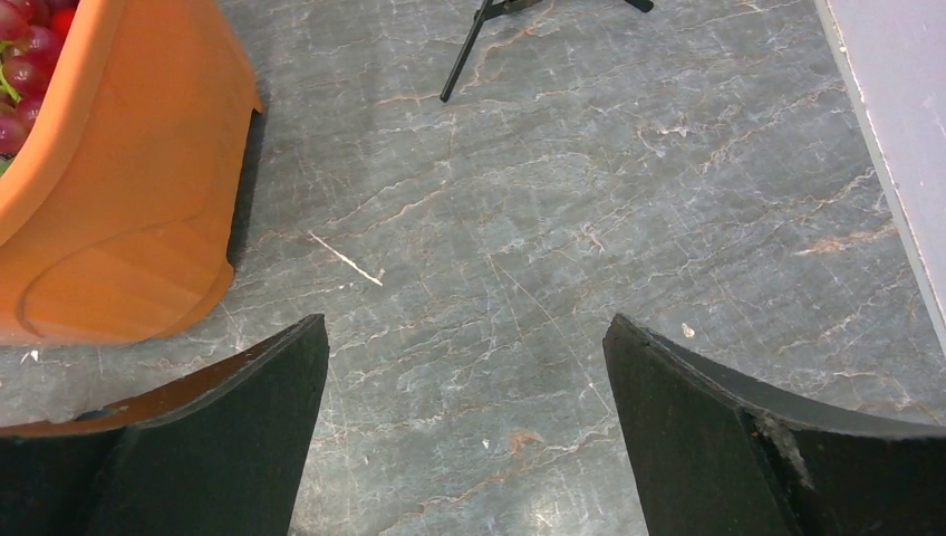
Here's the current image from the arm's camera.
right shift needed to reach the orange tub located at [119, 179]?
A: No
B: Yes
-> A
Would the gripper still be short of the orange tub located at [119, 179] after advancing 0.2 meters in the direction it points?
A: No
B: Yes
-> A
